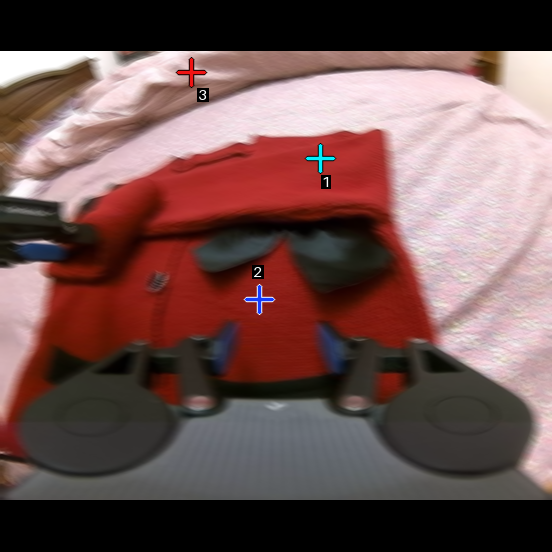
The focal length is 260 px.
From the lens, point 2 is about 201 mm away.
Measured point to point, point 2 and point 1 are 172 mm apart.
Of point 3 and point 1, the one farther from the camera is point 3.
